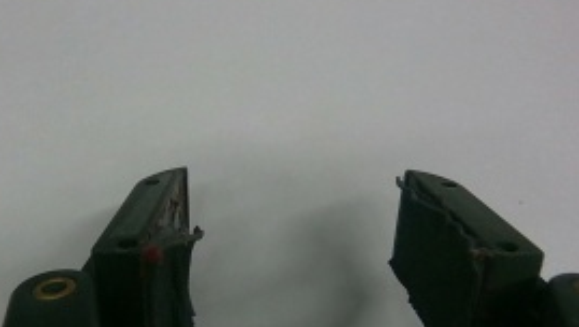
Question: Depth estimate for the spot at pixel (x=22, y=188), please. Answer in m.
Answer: approx. 0.120 m

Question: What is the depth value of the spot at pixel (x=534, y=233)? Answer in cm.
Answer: approx. 13.1 cm

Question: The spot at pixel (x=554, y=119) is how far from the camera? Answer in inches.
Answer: approx. 6.1 in

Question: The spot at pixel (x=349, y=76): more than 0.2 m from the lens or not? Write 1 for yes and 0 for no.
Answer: 0

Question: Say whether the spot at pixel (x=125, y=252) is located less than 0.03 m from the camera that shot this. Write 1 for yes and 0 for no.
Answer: 0

